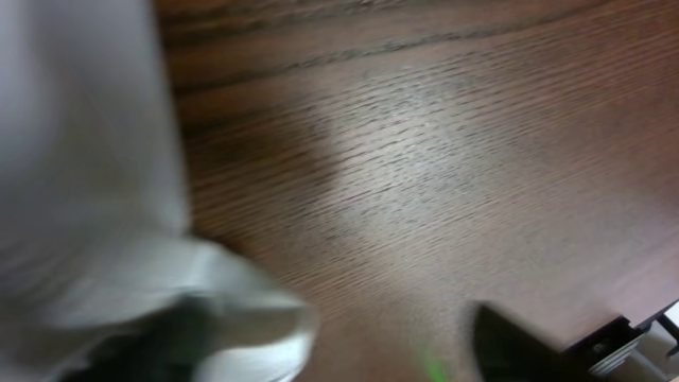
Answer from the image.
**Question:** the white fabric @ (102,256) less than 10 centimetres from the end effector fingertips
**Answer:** yes

